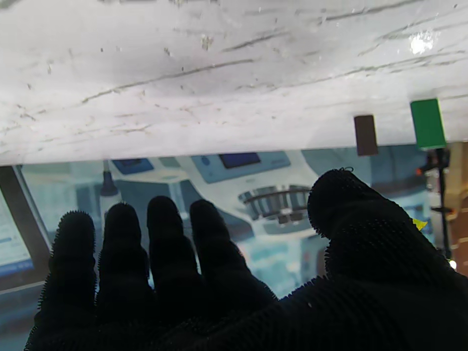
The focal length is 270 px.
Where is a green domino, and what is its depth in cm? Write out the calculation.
Location: (425, 108)
Opposite edges: (415, 126), (442, 122)
Size in pixels = √((442 - 415)² + (126 - 122)²) = 27 px
Actual size ≈ 2.4 cm
Distance from the camera = focal length · actual size / size in pixels = 270 · 2.4 / 27 = 24.0 cm
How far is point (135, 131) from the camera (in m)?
0.254
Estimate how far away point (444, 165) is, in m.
1.065
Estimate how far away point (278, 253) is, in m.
0.800
